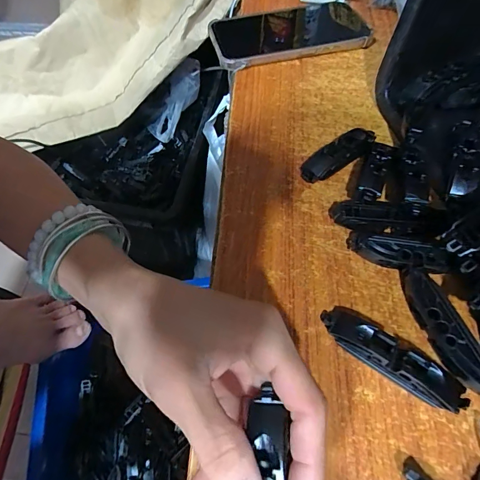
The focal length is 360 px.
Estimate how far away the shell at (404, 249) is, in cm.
24.6
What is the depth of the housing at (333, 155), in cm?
29.6
